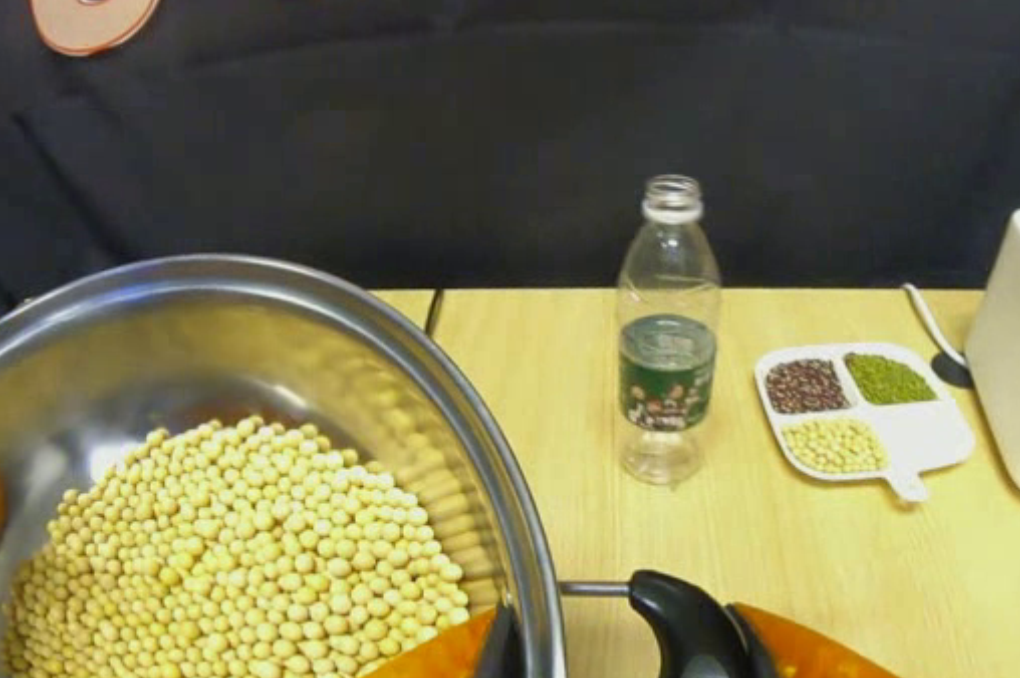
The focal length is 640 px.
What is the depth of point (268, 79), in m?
0.553
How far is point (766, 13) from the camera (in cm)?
53.2
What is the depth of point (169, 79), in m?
0.518
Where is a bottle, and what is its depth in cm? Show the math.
Pixel: (669, 271)
Endpoints: (617, 326), (714, 332)
Size in the image = √((714 − 617)² + (332 − 326)²) = 97 px
Actual size ≈ 5.4 cm
Distance from the camera = focal length × actual size / size in the image = 640 × 5.4 / 97 = 35.6 cm
